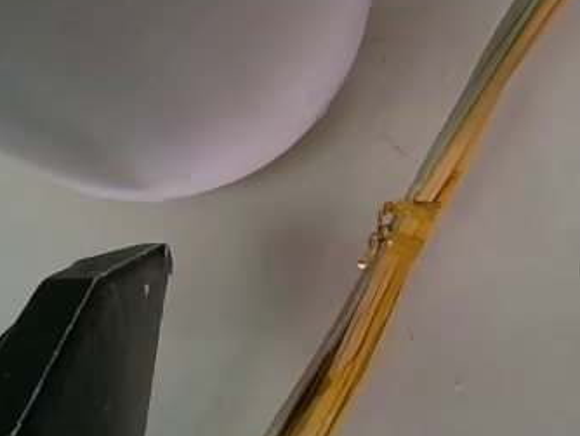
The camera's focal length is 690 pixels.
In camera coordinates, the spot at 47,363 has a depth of 7 cm.
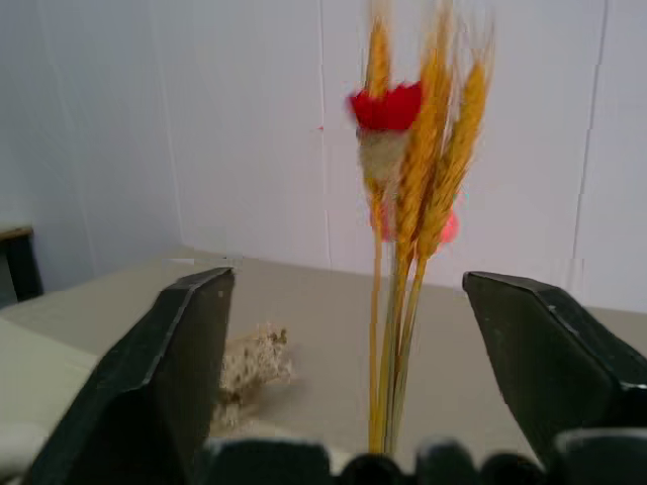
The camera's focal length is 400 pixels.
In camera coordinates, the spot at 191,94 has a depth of 85 cm.
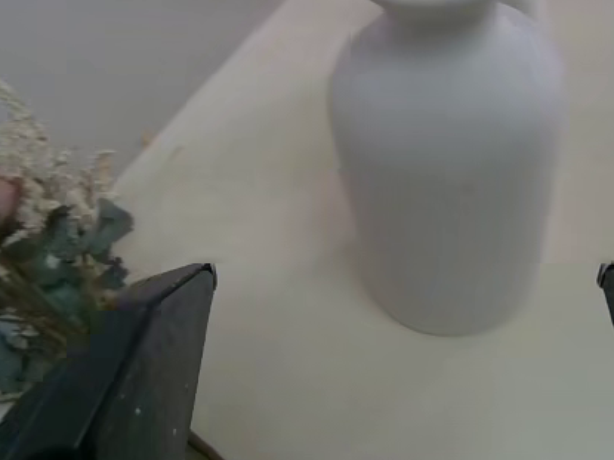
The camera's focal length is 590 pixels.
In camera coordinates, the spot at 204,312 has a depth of 10 cm.
